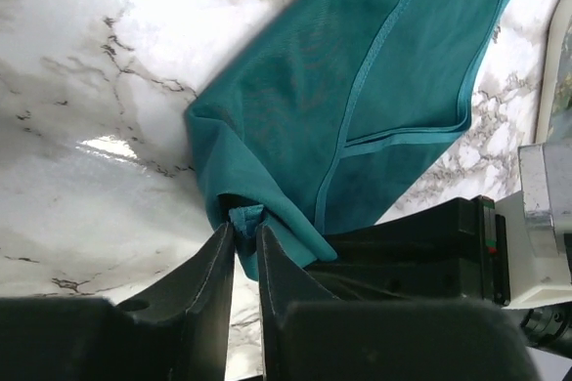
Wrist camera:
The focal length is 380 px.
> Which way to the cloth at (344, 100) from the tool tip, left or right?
right
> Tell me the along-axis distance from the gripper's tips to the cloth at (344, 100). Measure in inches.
4.4
